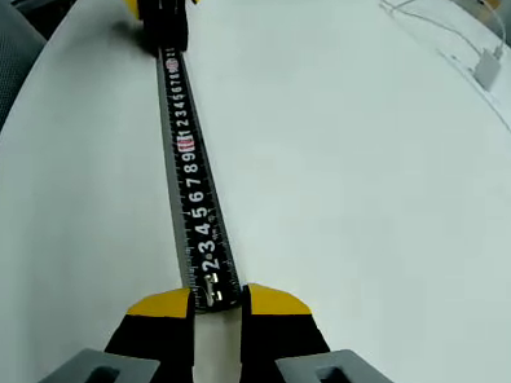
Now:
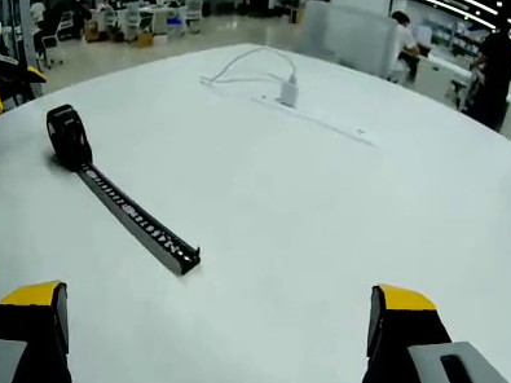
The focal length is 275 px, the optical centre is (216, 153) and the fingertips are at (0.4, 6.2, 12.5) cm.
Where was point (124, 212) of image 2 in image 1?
[174, 145]
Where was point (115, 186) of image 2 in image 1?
[191, 98]
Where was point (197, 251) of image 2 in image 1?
[236, 287]
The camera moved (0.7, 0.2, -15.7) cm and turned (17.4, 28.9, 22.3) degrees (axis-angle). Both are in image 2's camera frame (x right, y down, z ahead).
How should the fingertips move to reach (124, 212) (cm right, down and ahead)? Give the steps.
Match in image 1: (174, 145)
Lens distortion: small
With the camera's turn undone = (174, 145) rotated by (-17.4, -28.9, -22.3) degrees = (20, 295)
Disparity in x = 20 - 124 = -104 px
Pixels from centre = 20 - 216 = -196 px
Depth = (focal length * move right - pixels from centre * move ahead) / disparity = (275 * 0.7 - (-196) * (-15.7)) / (-104) = (192.5 - 3077.2) / (-104) = -2884.7 / (-104) = 27.7 cm
Right of the camera: about -9.9 cm
Down from the camera: about 6.3 cm
Offset = (right, down, depth) - fingertips = (-9.9, 6.3, 27.7) - (0.4, 6.2, 12.5) = (-10.3, 0.1, 15.2) cm
Would closing now pinch that exact spot? no
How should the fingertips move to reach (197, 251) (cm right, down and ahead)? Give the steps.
Match in image 1: (236, 287)
Lens distortion: large, but it has little effect on this depth
With the camera's turn undone = (236, 287) rotated by (-17.4, -28.9, -22.3) degrees = (167, 429)
Disparity in y = 429 - 251 = 178 px
Pixels from centre = 429 - 153 = 276 px
Depth = (focal length * move down - pixels from centre * move ahead) / disparity = (275 * 0.2 - 276 * (-15.7)) / 178 = (55 - (-4333.2)) / 178 = 4388.2 / 178 = 24.7 cm
Right of the camera: about -1.8 cm
Down from the camera: about 9.2 cm
Offset = (right, down, depth) - fingertips = (-1.8, 9.2, 24.7) - (0.4, 6.2, 12.5) = (-2.2, 3.0, 12.2) cm
Would closing now pinch that exact spot? no
